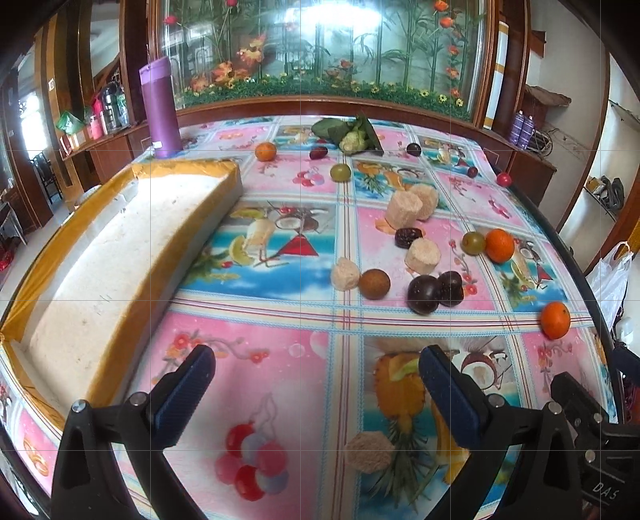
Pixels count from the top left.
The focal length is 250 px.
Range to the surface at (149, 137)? 101.8 centimetres.
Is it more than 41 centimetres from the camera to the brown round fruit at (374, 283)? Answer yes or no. No.
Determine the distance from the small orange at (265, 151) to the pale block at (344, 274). 25.4 centimetres.
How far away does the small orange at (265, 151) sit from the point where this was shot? 32.3 centimetres.
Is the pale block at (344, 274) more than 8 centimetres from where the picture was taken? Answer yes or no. Yes.
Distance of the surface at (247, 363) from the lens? 14.0 centimetres.
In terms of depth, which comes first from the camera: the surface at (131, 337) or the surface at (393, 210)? The surface at (131, 337).
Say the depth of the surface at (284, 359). 14.3 centimetres.
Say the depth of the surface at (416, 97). 96.3 centimetres.
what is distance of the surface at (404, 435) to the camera 11.1 centimetres.
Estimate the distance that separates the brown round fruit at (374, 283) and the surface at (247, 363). 9.9 centimetres.
